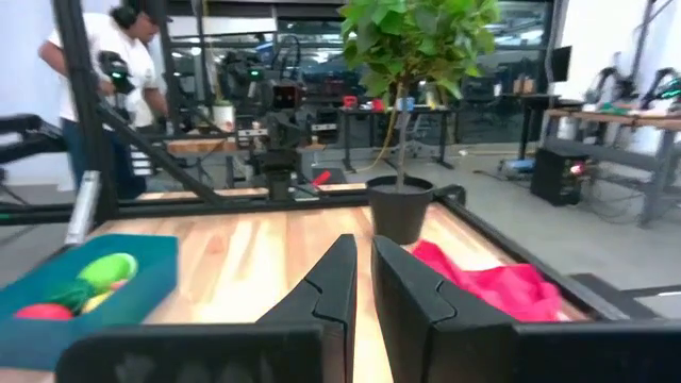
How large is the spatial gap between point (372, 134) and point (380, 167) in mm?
701

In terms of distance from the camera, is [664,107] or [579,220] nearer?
[579,220]

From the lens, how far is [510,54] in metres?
4.69

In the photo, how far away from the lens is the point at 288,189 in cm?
76.8

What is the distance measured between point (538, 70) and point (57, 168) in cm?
569.4

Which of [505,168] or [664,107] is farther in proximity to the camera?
[505,168]

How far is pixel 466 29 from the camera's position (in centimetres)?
45.8

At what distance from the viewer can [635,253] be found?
2407mm

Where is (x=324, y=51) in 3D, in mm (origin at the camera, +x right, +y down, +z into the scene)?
(-195, -1852, 4602)

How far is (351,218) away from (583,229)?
290.1 cm

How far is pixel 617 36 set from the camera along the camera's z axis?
3915 mm

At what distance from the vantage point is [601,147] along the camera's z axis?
337.1cm

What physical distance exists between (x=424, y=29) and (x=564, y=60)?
4.35 metres

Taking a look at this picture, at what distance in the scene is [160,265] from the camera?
432 millimetres

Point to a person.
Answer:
[132,53]

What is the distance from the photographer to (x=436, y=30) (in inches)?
17.35

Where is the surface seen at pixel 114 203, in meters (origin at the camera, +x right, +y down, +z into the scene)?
(-0.466, 0.026, 0.716)

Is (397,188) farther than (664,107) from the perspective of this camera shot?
No

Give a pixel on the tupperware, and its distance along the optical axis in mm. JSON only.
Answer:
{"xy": [96, 282], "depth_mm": 421}
